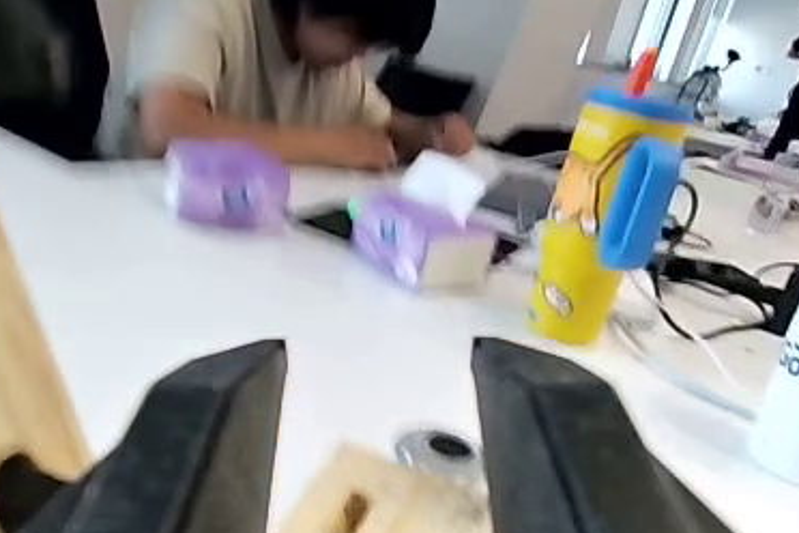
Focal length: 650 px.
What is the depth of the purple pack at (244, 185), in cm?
67.2
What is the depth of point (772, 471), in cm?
40.6
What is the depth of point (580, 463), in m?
0.063
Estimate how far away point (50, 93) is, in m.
0.111
